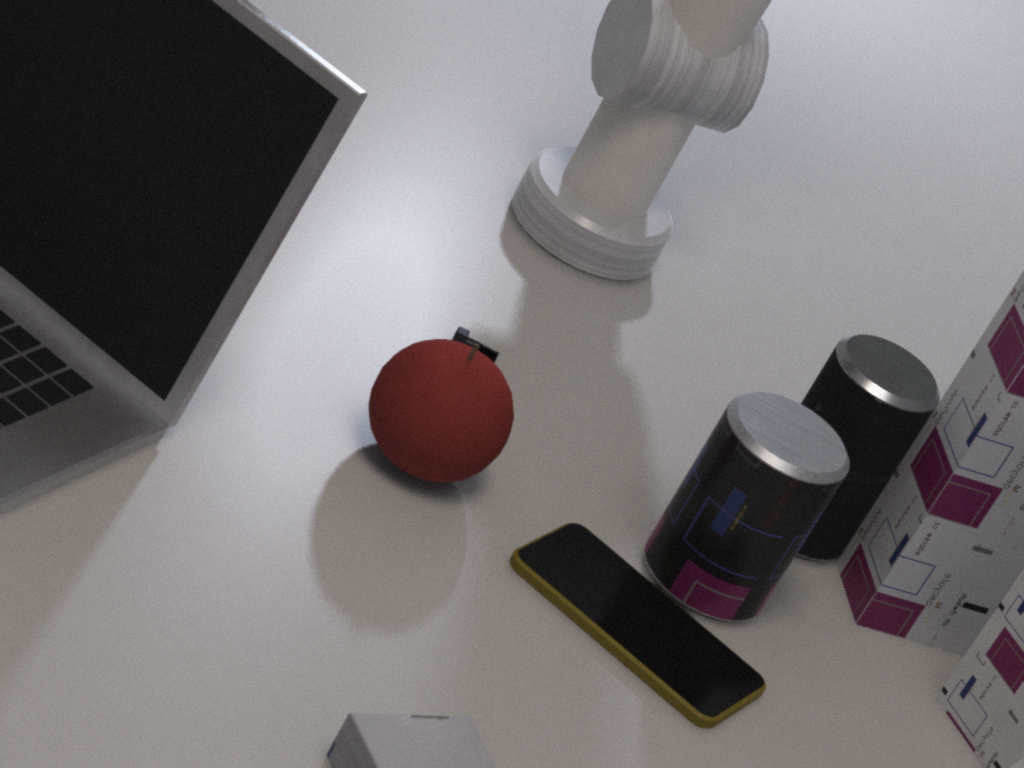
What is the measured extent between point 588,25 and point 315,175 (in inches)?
28.52

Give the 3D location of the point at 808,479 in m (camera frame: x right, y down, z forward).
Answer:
(0.158, 0.051, 1.830)

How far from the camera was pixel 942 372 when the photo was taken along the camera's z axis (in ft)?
7.338

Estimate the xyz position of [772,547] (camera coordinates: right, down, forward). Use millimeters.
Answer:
(140, 88, 1855)

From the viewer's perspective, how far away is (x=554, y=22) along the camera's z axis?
2.397 metres

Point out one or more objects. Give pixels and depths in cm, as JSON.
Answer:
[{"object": "can", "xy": [746, 506], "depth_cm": 184.0}]

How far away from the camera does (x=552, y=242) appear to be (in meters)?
2.122

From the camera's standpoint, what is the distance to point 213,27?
173.6 centimetres

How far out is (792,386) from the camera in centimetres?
213.3

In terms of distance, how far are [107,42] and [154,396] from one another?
0.184m

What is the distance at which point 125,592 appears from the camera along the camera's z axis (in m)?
1.674

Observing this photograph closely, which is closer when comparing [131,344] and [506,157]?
[131,344]

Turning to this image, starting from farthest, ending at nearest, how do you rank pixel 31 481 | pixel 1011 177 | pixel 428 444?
pixel 1011 177 > pixel 428 444 > pixel 31 481

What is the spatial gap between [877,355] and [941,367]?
1.012 feet

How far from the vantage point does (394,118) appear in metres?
2.182

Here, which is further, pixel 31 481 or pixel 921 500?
pixel 921 500

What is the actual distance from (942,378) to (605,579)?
0.453 metres

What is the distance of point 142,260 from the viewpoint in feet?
5.822
